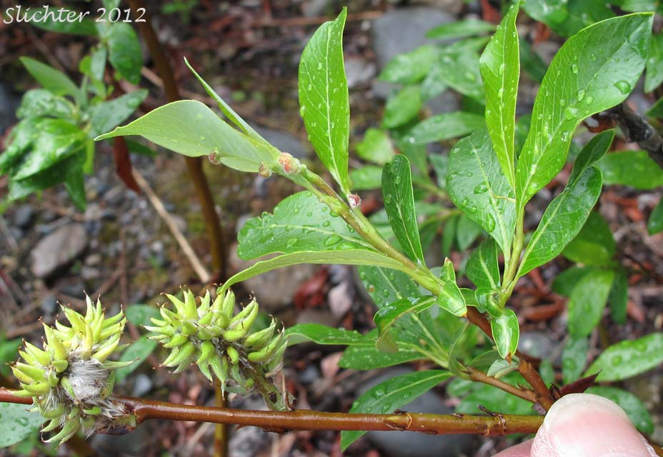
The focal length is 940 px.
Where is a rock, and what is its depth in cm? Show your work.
Pixel: (272, 282)
Endpoints: (231, 268), (297, 288)
Span in the image = sqrt((297 - 231)^2 + (288 - 268)^2) = 69 px
Real span: about 2.9 cm
Distance = focal length * real span / span in the image = 940 * 2.9 / 69 = 39.5 cm
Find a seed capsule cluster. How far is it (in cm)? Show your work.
Pixel: (74, 373)
Endpoints: (56, 441), (97, 300)
Span in the image = sqrt((97 - 56)^2 + (441 - 300)^2) = 147 px
Real span: about 2.4 cm
Distance = focal length * real span / span in the image = 940 * 2.4 / 147 = 15.3 cm
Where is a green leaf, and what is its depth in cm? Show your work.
Pixel: (580, 93)
Endpoints: (516, 193), (636, 14)
Span in the image = sqrt((636 - 516)^2 + (193 - 14)^2) = 216 px
Real span: about 3.8 cm
Distance = focal length * real span / span in the image = 940 * 3.8 / 216 = 16.5 cm
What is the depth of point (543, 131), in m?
0.167
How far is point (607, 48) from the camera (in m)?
0.167
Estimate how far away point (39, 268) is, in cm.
39.6
